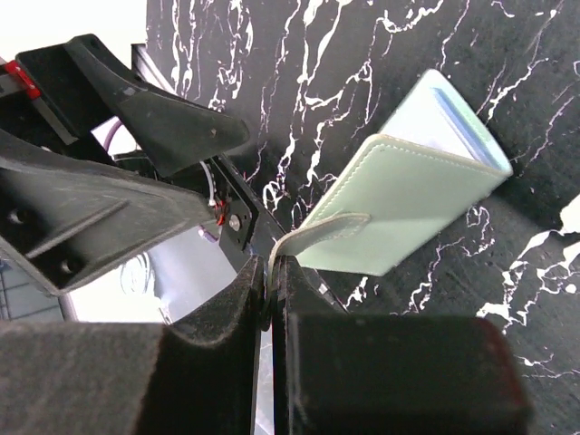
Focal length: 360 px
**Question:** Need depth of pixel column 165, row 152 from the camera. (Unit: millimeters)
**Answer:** 245 mm

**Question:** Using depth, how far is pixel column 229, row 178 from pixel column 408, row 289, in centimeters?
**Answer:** 24.8 cm

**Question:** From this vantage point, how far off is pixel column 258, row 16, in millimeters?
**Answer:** 316 mm

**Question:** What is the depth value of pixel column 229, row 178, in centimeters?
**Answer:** 41.8 cm

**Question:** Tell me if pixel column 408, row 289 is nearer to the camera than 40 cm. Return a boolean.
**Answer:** true

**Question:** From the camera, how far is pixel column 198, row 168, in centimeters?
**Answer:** 42.8 cm

